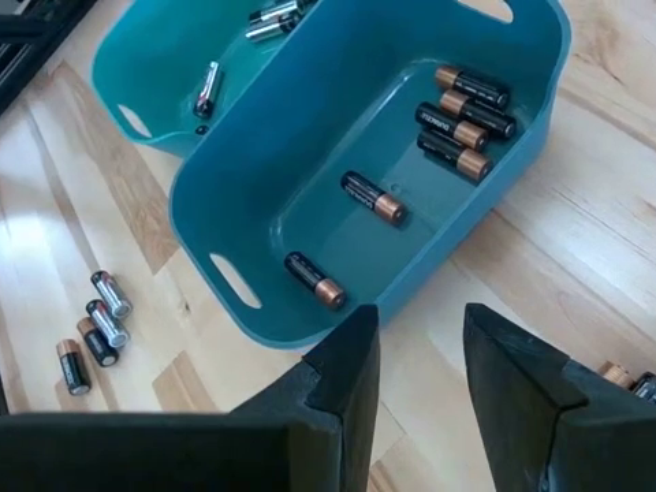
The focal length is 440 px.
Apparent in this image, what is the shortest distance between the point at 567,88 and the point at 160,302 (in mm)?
325

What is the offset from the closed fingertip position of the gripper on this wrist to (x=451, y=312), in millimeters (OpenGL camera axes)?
(47, -17, -135)

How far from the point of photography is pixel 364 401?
0.077 meters

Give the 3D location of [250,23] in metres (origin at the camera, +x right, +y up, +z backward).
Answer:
(-0.066, 0.194, -0.398)

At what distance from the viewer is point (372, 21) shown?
10.70 inches

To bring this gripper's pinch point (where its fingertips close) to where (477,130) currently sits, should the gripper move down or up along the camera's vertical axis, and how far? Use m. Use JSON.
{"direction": "up", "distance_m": 0.087}

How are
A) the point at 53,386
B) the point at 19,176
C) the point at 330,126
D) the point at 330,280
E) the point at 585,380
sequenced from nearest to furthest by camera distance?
the point at 585,380, the point at 330,280, the point at 330,126, the point at 53,386, the point at 19,176

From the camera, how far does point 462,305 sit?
0.239 meters

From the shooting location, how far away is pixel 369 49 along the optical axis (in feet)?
0.929

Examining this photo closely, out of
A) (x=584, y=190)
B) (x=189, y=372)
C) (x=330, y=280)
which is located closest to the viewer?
(x=584, y=190)

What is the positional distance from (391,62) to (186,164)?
0.148 m

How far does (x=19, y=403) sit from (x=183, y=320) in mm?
194

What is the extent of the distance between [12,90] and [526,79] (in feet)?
2.166

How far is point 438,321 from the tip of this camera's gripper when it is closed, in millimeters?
145

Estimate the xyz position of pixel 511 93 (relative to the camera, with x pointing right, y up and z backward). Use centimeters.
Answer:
(10.9, 9.0, -25.3)

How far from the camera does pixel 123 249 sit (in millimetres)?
409

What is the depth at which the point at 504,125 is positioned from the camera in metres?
0.243

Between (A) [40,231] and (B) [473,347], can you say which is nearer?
(B) [473,347]

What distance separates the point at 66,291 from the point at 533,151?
1.365 feet

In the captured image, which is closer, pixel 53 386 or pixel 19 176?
pixel 53 386

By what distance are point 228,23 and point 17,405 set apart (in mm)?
381

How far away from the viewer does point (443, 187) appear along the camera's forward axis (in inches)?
10.32

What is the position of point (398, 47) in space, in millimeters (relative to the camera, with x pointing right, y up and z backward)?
(47, 130, -288)

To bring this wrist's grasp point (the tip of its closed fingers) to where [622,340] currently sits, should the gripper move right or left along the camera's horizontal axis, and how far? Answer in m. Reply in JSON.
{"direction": "right", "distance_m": 0.117}

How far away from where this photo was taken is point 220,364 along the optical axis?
31.4 cm

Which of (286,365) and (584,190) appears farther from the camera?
(286,365)

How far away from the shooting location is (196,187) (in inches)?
10.70
